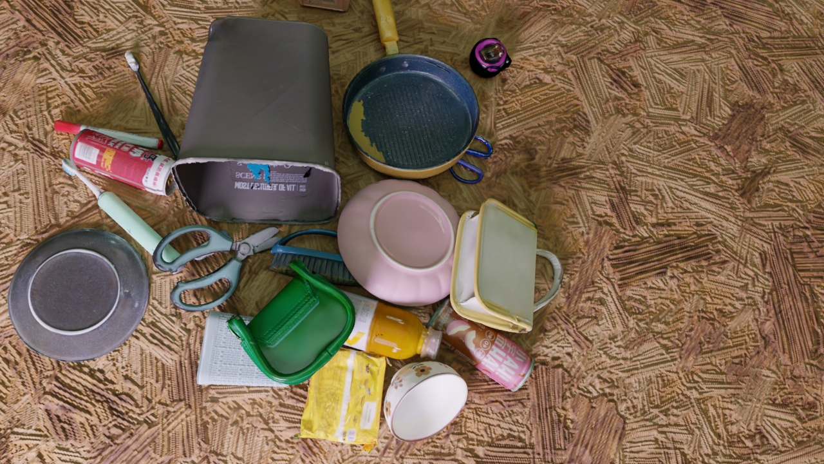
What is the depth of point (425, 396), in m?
0.74
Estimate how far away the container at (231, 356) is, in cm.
76.0
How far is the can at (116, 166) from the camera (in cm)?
80.8
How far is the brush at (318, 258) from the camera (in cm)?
81.1
